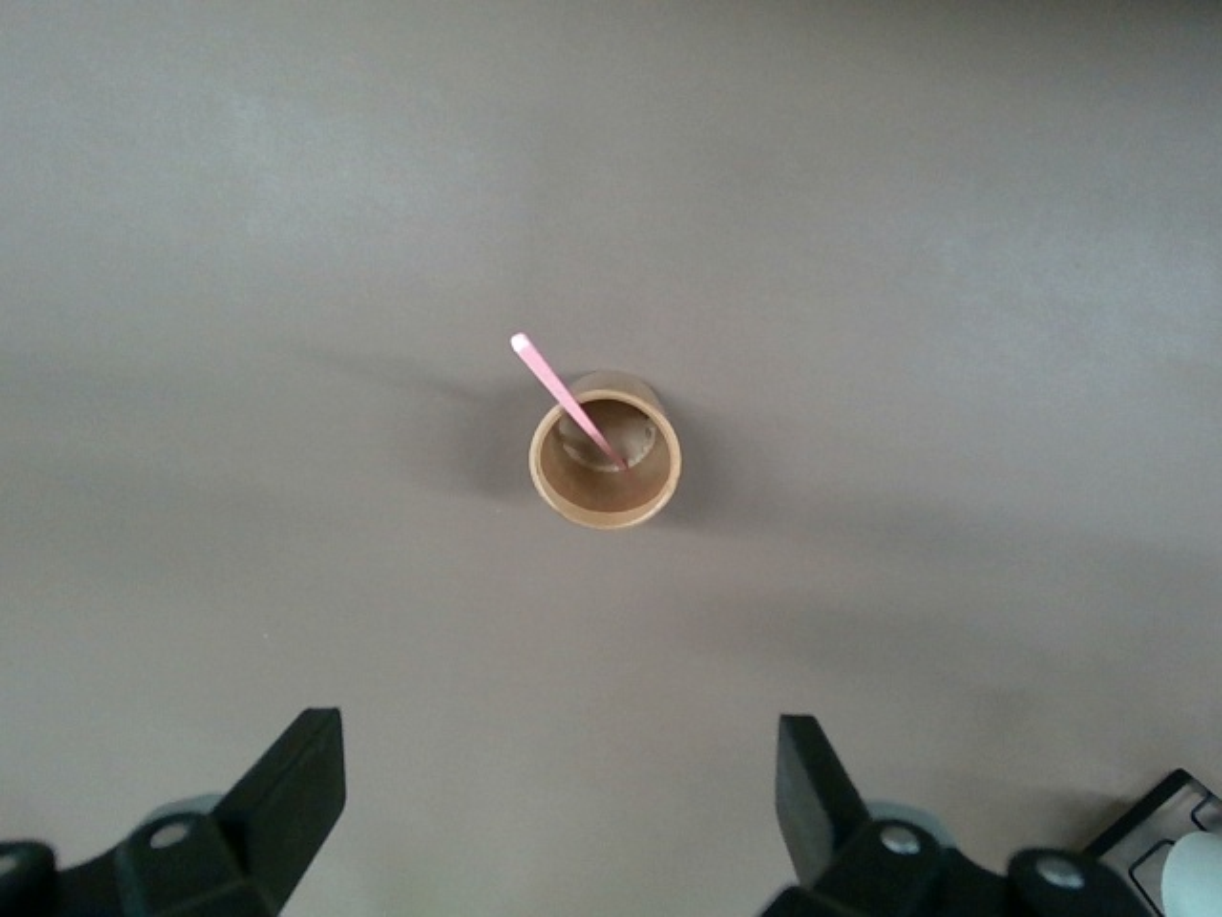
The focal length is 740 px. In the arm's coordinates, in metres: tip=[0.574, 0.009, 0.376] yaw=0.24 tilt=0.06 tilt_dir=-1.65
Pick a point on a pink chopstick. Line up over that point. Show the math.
Pink chopstick: at (564, 398)
Where the gripper would land: (605, 454)
Error right in the image ≈ -0.018 m
Error up in the image ≈ 0.053 m
Image right, in the arm's axes = (cos(yaw), sin(yaw)) = (cos(0.24), sin(0.24)) = (0.971, 0.238)
Image up, in the arm's axes = (-sin(yaw), cos(yaw)) = (-0.238, 0.971)
Move = error right * image right + error up * image up = -0.018 * (0.971, 0.238) + 0.053 * (-0.238, 0.971) = (-0.030, 0.047) m
New position = tip + move = (0.574, 0.009) + (-0.030, 0.047) = (0.544, 0.056) m
Length of the move = sqrt((-0.030)^2 + 0.047^2) = 0.056 m
Lined up before moving (within 0.02 m)? 0.056 >= 0.02, so no
